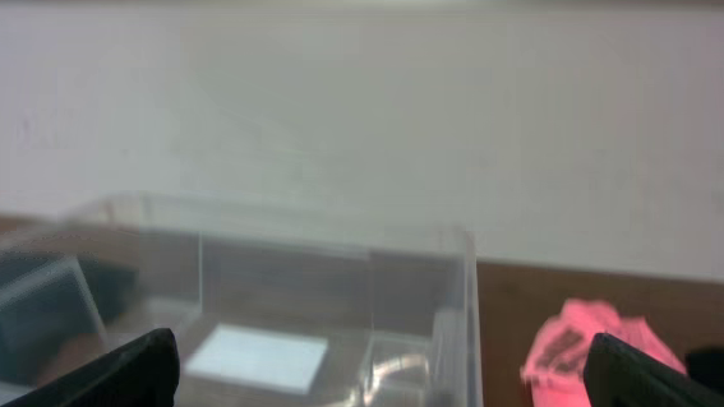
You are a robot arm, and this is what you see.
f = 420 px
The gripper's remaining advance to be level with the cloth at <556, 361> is 0.209 m.
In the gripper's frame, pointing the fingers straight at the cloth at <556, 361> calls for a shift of 0.155 m right and 0.202 m down.
